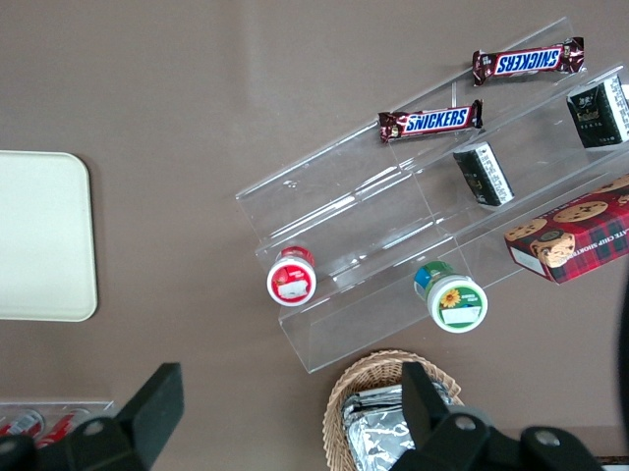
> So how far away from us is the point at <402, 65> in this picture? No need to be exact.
550 mm
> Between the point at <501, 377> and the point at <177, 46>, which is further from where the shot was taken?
the point at <501, 377>
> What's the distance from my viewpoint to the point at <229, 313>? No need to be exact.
609 mm
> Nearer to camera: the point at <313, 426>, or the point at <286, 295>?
the point at <286, 295>
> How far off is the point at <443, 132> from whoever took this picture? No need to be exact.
534 mm
